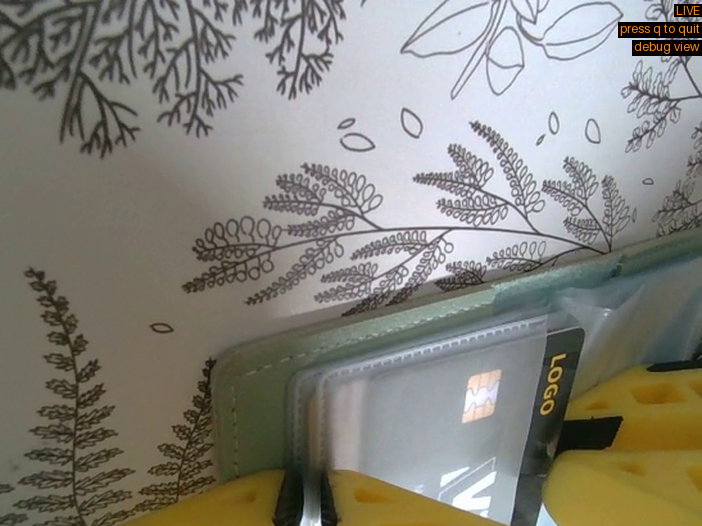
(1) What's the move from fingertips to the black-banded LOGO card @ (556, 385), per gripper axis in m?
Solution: Right by 0.055 m, up by 0.010 m, forward by 0.021 m
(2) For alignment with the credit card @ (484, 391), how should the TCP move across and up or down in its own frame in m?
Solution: Right by 0.037 m, up by 0.012 m
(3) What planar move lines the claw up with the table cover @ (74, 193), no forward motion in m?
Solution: Left by 0.028 m, up by 0.058 m
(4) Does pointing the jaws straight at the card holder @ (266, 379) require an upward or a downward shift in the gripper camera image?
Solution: Up
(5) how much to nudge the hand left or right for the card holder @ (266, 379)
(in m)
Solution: Left by 0.007 m
